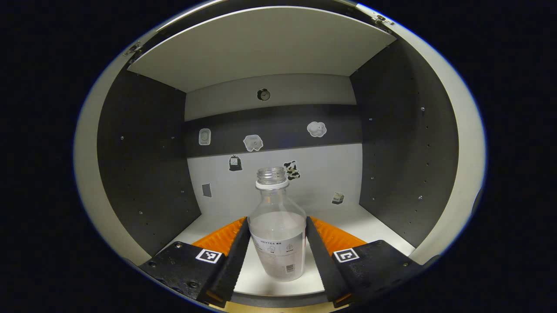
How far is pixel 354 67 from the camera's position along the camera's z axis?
0.802 feet

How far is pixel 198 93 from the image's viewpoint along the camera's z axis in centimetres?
30.7

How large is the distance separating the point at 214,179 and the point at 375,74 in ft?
1.599

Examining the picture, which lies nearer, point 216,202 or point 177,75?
point 177,75

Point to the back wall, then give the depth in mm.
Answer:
(322,174), 330 mm

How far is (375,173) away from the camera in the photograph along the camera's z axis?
26.4 cm

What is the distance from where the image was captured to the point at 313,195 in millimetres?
338

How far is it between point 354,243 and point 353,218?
247 mm

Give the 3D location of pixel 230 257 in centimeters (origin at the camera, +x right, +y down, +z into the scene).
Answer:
(-3.3, 7.9, 6.9)

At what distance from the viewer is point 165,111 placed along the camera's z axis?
0.773ft

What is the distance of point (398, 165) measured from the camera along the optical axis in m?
0.186

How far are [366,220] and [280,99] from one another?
0.387 meters

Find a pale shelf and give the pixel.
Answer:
(261,43)

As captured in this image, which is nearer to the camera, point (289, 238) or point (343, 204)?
point (289, 238)

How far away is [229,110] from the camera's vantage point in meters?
0.312

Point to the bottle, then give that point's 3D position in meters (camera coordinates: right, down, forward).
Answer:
(278, 226), at (0.000, 0.069, 0.111)

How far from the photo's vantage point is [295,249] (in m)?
0.114

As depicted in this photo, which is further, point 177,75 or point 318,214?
point 318,214

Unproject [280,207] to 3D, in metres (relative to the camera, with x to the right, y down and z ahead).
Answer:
(0.001, 0.051, 0.121)

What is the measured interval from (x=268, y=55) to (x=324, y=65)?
0.469 ft
